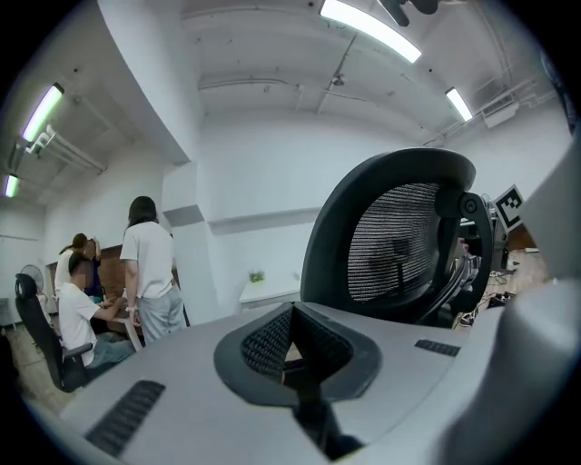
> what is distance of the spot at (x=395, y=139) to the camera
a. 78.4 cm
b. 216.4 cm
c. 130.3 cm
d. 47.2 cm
b
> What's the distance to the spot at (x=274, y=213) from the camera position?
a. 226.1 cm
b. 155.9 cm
b
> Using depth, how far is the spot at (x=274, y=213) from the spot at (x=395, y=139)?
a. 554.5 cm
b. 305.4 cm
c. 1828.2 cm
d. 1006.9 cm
b
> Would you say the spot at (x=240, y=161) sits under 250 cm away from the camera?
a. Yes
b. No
a
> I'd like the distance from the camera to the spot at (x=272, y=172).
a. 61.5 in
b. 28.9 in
a
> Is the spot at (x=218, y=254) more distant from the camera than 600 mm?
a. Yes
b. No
a
